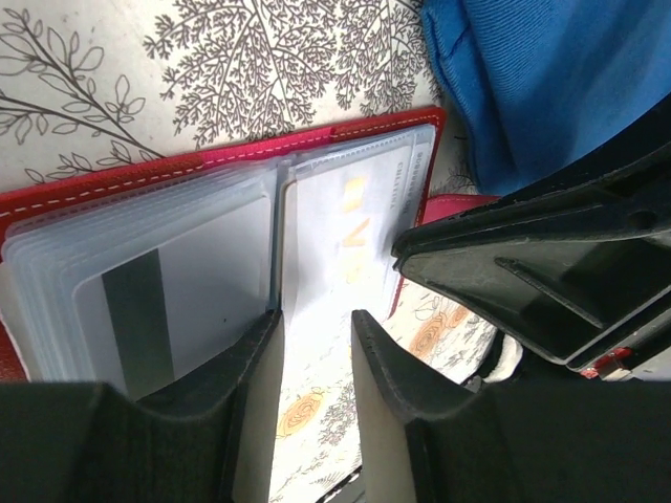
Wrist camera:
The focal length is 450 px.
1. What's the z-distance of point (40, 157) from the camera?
8.6 centimeters.
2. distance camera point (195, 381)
8.3 centimeters.
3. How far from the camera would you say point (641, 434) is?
3.2 centimeters.
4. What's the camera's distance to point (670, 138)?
15.6 centimeters.
